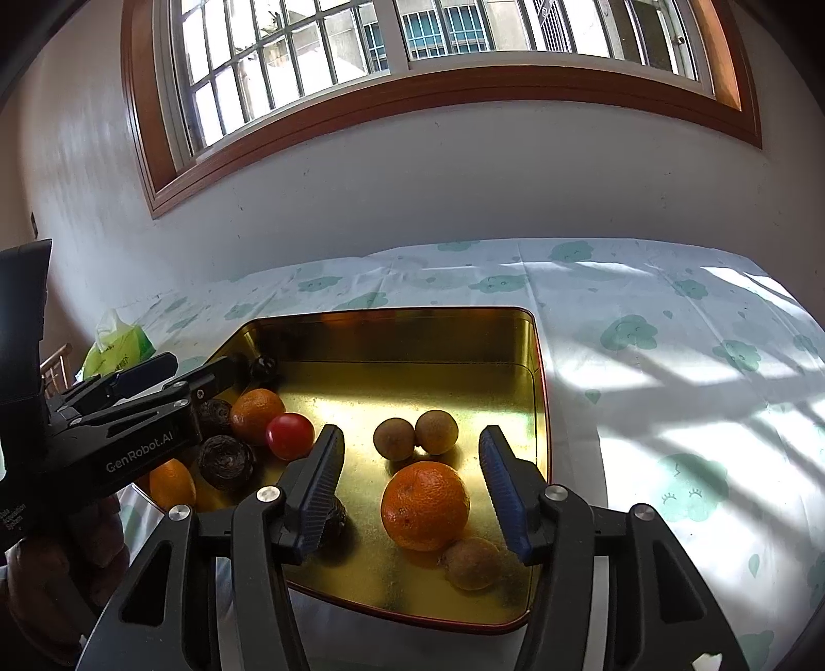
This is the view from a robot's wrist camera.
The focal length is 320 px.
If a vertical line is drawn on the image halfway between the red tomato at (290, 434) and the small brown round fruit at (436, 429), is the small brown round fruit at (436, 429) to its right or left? right
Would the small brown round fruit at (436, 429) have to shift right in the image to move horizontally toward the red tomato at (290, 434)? no
